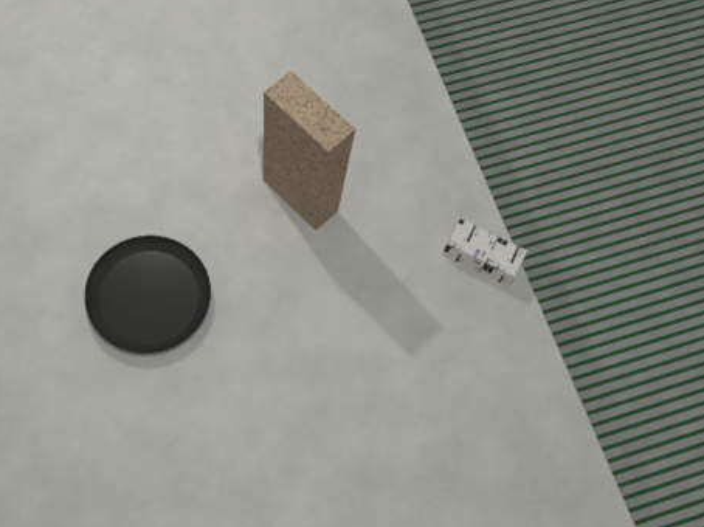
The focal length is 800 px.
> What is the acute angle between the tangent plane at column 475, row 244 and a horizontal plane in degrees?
0°
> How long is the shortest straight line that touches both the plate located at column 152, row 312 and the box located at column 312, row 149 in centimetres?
14.8 centimeters
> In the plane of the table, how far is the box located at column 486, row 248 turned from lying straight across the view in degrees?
26°
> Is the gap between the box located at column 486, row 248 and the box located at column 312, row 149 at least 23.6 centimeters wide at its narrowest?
No
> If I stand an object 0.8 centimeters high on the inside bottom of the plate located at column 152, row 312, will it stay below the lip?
Yes
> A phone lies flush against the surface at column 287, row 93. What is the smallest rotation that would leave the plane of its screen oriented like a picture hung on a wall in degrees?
90°
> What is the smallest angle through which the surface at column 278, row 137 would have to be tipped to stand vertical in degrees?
0°
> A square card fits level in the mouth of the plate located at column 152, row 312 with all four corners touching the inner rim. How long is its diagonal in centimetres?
16.4 centimeters
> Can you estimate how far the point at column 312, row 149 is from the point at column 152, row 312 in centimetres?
30.7 centimeters
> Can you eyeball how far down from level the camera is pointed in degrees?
67°
